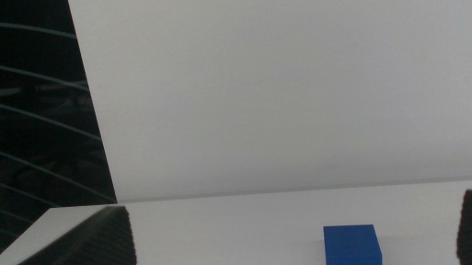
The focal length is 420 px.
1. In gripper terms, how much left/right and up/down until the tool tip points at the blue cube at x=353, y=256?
right by 6.2 cm and down by 16.2 cm
